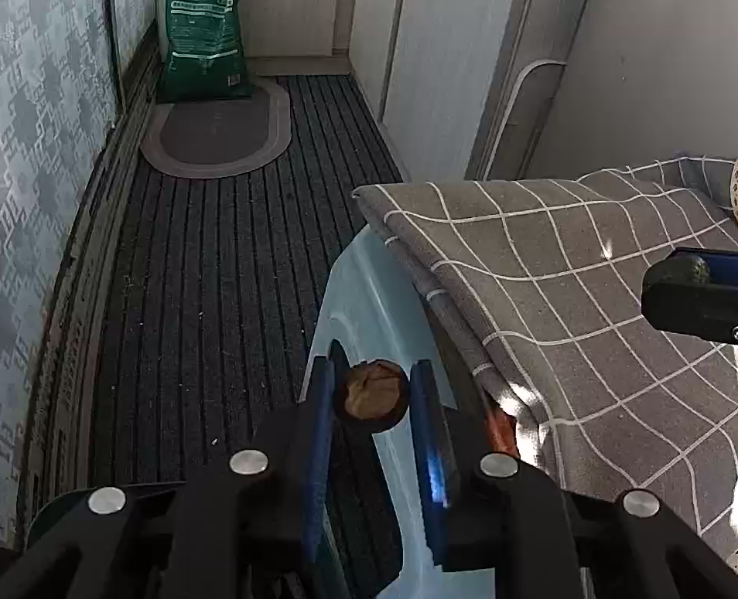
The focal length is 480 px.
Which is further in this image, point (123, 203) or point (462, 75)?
point (123, 203)

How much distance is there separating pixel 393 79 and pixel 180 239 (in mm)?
561

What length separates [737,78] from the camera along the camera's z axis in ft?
0.903

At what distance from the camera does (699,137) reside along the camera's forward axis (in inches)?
13.17

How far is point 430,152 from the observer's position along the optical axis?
810 millimetres

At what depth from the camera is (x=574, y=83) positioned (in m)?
0.505

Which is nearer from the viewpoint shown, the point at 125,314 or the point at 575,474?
the point at 575,474

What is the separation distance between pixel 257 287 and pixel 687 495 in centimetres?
72.5

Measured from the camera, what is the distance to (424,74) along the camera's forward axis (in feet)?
2.587

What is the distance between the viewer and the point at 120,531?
0.200 ft

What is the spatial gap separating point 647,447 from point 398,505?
0.410 feet

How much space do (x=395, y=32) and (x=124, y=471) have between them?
37.86 inches

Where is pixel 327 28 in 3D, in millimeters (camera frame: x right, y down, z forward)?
(-126, -808, 1256)

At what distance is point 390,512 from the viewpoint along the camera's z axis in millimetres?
580

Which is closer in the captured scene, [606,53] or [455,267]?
[455,267]

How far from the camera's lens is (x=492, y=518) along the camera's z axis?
73 millimetres

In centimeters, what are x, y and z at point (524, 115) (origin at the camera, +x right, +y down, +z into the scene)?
(21.4, -24.9, 59.3)

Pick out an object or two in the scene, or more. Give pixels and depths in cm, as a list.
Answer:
- light blue bin [367, 297]: 26.2 cm
- oval mat [216, 131]: 109.3 cm
- checked grey tablecloth [569, 281]: 24.7 cm
- green sack [210, 30]: 106.8 cm
- small brown wrinkled nut shell [373, 389]: 12.2 cm
